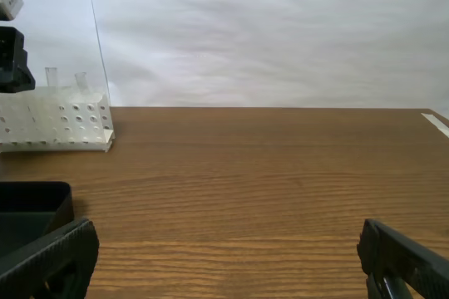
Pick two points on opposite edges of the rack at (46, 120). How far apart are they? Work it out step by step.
Real size ≈ 10.0 cm
Opposite edges: (37, 87), (49, 149)
Apparent size = √((49 - 37)² + (149 - 87)²) = 63 px
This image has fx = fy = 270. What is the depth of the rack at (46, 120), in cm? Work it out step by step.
Distance = focal length × real size / apparent size = 270 × 10.0 / 63 = 42.9 cm
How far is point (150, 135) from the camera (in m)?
0.505
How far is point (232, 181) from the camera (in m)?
0.399
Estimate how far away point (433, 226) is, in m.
0.338
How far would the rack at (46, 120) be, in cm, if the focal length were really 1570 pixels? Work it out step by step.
Distance = focal length × real size / apparent size = 1570 × 10.0 / 63 = 249.2 cm
